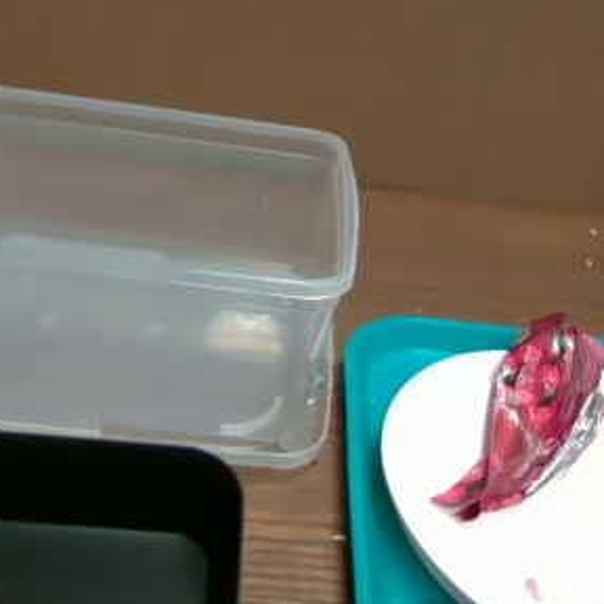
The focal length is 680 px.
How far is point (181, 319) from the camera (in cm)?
27.3
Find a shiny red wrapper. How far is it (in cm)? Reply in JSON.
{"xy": [533, 420], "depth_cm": 33.1}
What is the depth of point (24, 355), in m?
0.31
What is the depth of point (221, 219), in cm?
44.3
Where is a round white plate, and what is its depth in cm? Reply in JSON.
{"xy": [435, 458], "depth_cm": 32.5}
